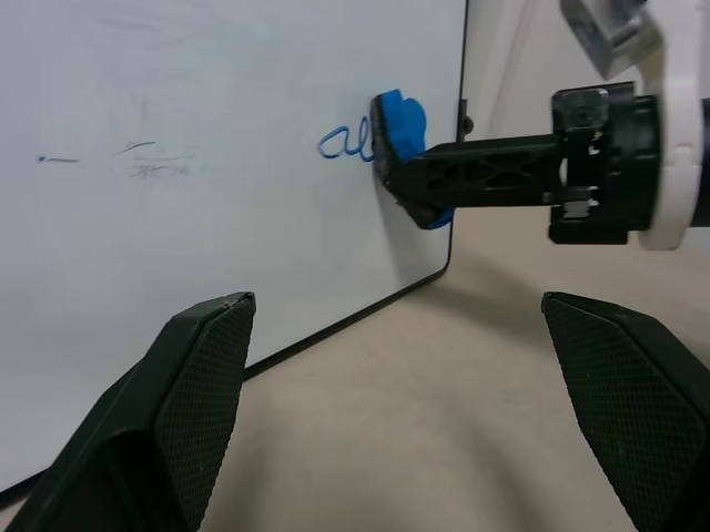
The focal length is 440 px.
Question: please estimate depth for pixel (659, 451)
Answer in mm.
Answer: about 65 millimetres

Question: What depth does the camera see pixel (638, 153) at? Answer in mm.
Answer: about 146 millimetres

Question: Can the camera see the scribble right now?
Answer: yes

